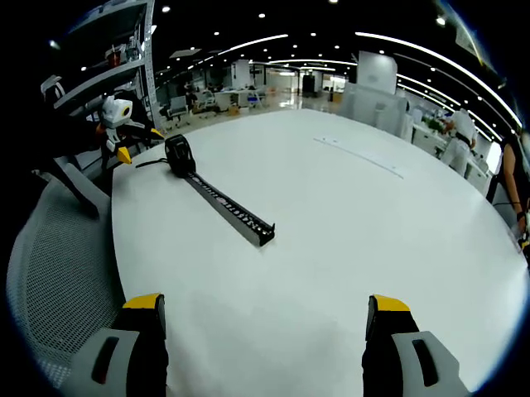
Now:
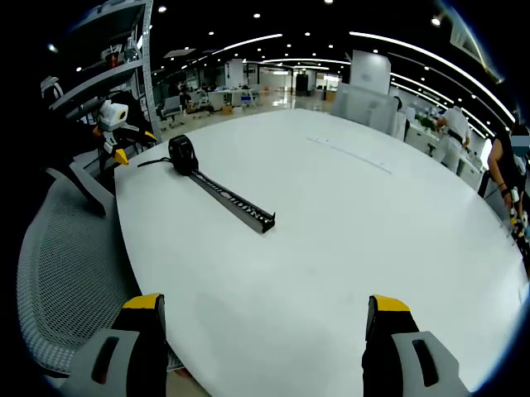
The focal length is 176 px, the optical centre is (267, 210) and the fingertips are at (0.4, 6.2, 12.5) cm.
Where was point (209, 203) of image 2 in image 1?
[205, 209]
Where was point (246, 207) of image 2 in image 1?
[243, 215]
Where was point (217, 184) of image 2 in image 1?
[213, 189]
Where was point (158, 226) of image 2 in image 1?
[150, 232]
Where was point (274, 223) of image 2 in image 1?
[274, 235]
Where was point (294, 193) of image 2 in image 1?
[297, 200]
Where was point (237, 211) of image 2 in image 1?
[232, 219]
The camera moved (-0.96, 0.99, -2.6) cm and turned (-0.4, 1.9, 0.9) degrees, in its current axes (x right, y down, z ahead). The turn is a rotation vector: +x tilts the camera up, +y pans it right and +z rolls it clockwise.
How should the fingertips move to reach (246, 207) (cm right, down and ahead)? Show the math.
Match in image 1: (243, 215)
Lens distortion: small
Corrected for the turn = (243, 215) rotated by (0.4, -1.9, -0.9) degrees = (237, 214)
Parallax in x = 237 − 246 = -9 px, too small to triangulate
Estimated depth ≈ 26.7 cm
Right of the camera = (x − centre x) × depth / focal length = (246 − 267) × 26.7 / 176 = -3.2 cm
Down from the camera = (y − centre y) × depth / focal length = (207 − 210) × 26.7 / 176 = -0.5 cm
Offset = (right, down, depth) − fingertips = (-3.2, -0.5, 26.7) − (0.4, 6.2, 12.5) = (-3.6, -6.7, 14.2) cm
Between the fingers? no
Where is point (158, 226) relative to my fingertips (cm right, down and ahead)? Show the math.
Match in image 1: (150, 232)
Lens distortion: too large to triangulate
Estimated depth ≈ 24.8 cm
Right of the camera ≈ -17.9 cm
Down from the camera ≈ 2.6 cm
Offset = (right, down, depth) − fingertips = (-17.9, 2.6, 24.8) − (0.4, 6.2, 12.5) = (-18.3, -3.6, 12.3) cm
Between the fingers? no
